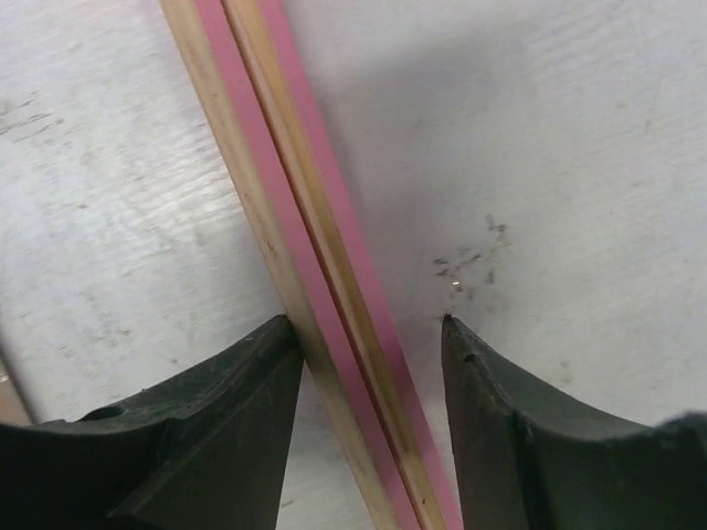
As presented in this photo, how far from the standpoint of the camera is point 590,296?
0.156m

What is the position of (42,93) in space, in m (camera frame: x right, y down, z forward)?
(-0.084, -0.046, 0.134)

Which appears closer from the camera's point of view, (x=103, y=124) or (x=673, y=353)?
(x=103, y=124)

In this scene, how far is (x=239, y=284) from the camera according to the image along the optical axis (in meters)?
0.148

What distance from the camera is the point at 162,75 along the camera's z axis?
0.135m

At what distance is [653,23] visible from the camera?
0.138 meters

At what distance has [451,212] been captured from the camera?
0.147 m

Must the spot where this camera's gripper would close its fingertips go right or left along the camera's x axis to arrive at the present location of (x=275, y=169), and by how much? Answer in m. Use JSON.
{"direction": "left", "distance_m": 0.024}

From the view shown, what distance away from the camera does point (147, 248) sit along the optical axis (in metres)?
0.145

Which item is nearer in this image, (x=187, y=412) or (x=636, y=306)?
(x=187, y=412)

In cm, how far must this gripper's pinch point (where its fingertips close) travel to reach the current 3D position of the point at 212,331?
4.8

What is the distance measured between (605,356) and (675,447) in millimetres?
147

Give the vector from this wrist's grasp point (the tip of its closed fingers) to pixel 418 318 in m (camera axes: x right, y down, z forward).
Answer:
(0.017, -0.001, 0.005)

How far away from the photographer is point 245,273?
148 millimetres

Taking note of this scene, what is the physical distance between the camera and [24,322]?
147mm

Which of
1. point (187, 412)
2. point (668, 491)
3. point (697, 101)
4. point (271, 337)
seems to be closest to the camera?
point (668, 491)

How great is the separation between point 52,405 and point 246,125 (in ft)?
0.356

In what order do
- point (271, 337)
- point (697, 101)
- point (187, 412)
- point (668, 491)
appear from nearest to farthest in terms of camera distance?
1. point (668, 491)
2. point (187, 412)
3. point (271, 337)
4. point (697, 101)

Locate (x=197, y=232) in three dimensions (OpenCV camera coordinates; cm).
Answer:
(-4.6, -1.0, 14.4)

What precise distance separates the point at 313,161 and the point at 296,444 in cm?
9.4

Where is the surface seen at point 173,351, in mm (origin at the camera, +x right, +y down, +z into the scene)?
(-56, 27, 152)

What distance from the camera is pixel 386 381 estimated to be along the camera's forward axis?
140 millimetres

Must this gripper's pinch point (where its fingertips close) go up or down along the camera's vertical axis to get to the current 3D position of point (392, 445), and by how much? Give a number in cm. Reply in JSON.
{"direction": "down", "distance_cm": 3.6}

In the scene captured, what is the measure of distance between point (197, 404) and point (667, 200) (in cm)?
15.3

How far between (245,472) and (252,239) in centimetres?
7.1

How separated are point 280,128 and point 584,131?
0.304ft

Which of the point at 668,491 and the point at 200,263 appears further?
the point at 200,263
